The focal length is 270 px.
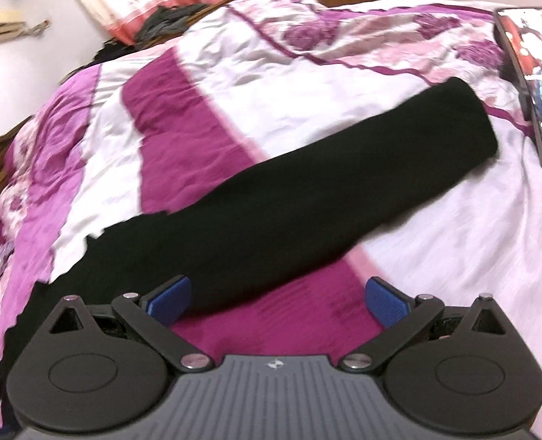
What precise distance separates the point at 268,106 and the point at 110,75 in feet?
2.793

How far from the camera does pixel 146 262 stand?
267 mm

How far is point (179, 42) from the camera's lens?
619 millimetres

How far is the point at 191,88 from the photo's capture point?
0.565m

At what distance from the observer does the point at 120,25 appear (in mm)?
1772

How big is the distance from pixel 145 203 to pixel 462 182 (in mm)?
391

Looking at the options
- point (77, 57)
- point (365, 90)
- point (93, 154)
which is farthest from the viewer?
point (77, 57)

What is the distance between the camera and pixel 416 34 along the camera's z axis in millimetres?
339

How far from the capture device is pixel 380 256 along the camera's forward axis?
6.59 inches

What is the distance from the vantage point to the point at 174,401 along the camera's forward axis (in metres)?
0.043

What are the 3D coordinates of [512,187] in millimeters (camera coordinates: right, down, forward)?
(173, -22, 139)

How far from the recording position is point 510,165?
0.493ft

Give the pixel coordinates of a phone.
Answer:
(531, 83)

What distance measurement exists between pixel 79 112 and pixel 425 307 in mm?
1161

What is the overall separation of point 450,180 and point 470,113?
0.071m

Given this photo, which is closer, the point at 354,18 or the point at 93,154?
the point at 354,18

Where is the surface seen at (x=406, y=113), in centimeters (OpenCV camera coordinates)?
(12.3, -9.6, 21.4)

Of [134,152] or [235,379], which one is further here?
[134,152]
